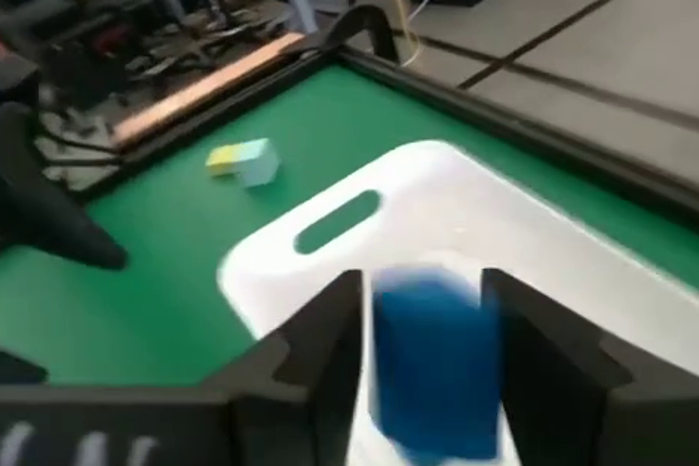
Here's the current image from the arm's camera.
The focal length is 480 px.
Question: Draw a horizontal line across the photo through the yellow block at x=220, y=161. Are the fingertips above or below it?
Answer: below

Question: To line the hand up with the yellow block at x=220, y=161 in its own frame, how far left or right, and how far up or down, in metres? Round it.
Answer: 0.16 to the left, 0.07 down

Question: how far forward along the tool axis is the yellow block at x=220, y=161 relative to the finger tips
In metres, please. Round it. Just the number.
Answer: 0.35

